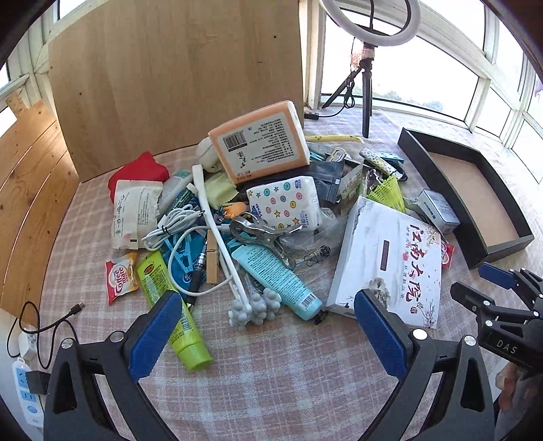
Compared with the orange tissue pack at column 261, row 142, does the green tube at column 189, row 340 need the focus ring turned more toward infinity? Answer: no
In which direction, right or left, would the green tube at column 189, row 340 travel across the frame if it were taken away from the middle? Answer: left
Reading the image from left to right, which do you come to first, the turquoise tube at column 278, row 275 or the green tube at column 189, row 340? Answer: the green tube
